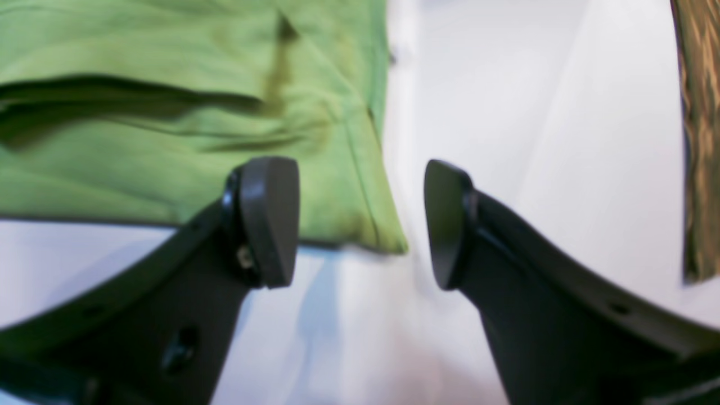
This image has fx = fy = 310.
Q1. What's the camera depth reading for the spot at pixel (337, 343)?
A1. 17.2 centimeters

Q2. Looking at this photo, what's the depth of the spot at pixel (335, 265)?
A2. 17.1 centimeters

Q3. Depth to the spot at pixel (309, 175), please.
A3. 16.6 centimeters

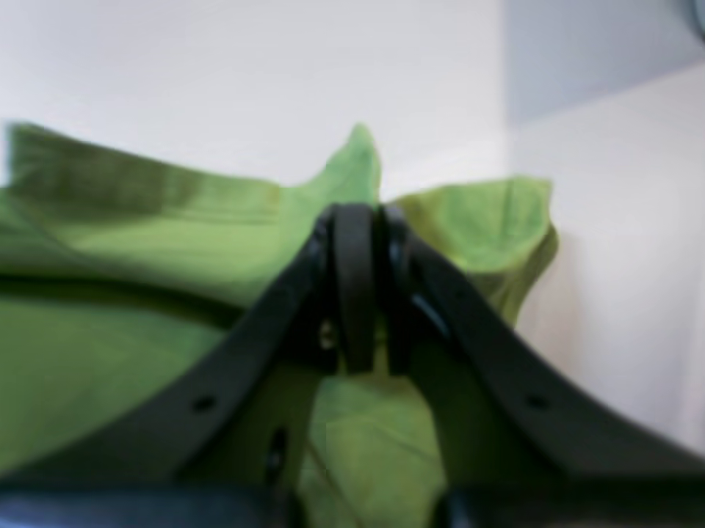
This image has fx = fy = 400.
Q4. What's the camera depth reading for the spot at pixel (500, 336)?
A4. 7.0 centimeters

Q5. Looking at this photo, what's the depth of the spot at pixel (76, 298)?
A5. 14.4 centimeters

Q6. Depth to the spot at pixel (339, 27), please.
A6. 21.0 centimeters

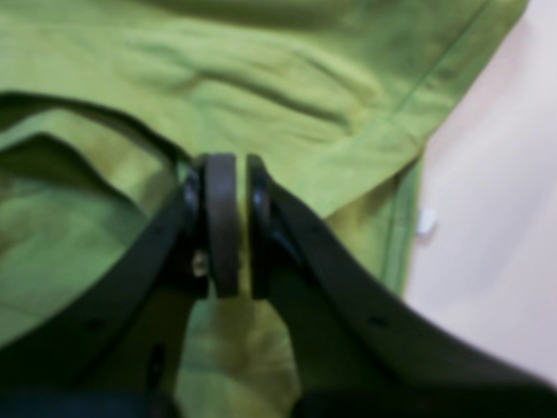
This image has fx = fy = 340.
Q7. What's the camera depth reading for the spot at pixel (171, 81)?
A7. 11.7 centimeters

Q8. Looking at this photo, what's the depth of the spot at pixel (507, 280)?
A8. 17.2 centimeters

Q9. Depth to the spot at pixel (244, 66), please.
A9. 12.2 centimeters

